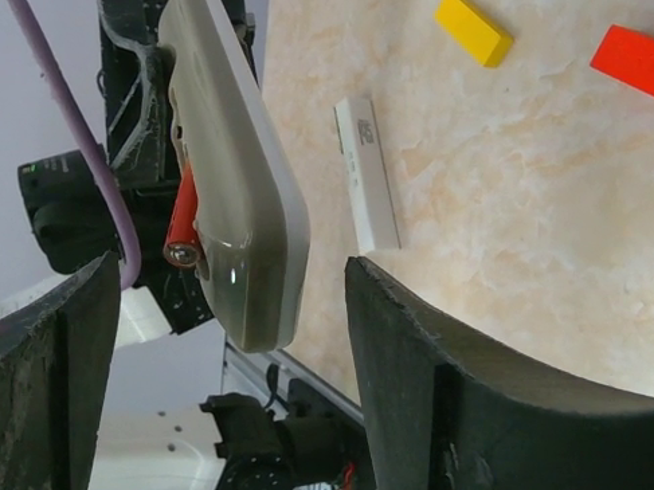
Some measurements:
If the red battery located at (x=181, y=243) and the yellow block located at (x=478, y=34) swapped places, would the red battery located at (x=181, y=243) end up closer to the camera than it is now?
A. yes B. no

B.

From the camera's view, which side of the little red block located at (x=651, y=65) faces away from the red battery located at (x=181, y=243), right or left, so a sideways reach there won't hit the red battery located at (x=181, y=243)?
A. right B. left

A.

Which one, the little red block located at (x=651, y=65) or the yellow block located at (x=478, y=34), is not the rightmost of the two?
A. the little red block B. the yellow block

B.

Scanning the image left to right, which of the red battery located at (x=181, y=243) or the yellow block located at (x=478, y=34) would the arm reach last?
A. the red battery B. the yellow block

B.

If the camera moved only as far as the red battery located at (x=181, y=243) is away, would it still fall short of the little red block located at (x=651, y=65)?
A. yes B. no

A.

